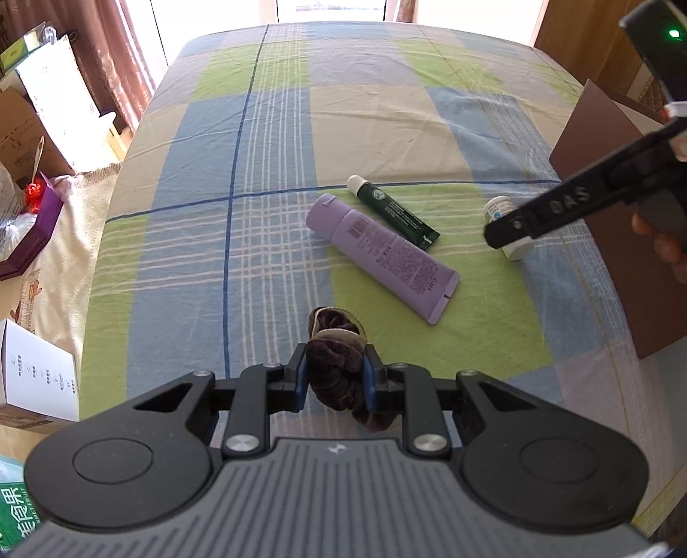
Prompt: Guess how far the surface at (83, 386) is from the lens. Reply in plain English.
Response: About 6.6 inches from the camera.

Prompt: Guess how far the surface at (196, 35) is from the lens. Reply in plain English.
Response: About 48.4 inches from the camera.

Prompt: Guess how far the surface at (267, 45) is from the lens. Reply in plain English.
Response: About 15.9 inches from the camera.

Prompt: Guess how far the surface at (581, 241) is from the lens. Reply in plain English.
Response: About 9.6 inches from the camera.

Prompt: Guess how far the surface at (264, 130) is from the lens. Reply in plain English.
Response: About 11.5 inches from the camera.

